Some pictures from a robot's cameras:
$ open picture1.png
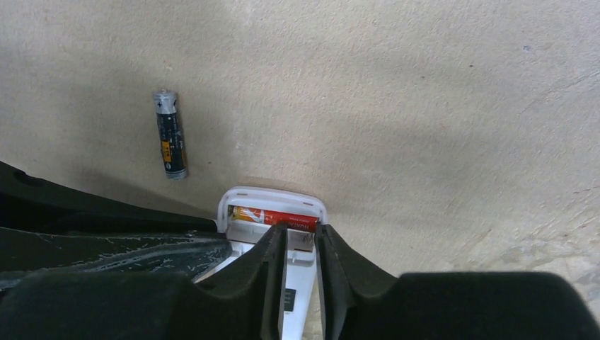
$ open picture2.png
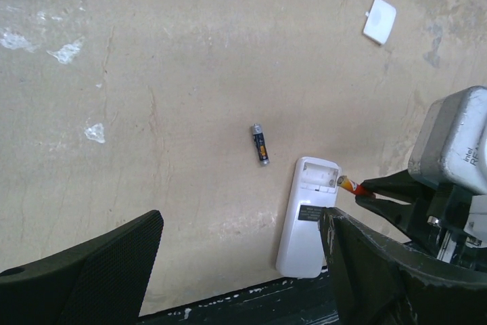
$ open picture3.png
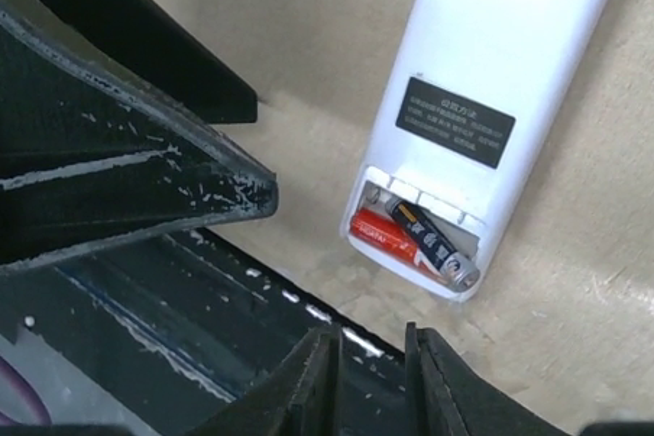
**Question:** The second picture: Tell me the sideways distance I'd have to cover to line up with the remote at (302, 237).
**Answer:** right: 5.4 centimeters

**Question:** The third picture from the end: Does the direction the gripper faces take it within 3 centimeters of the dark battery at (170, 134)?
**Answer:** no

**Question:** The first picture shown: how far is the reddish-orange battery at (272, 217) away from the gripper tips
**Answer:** 1.7 centimeters

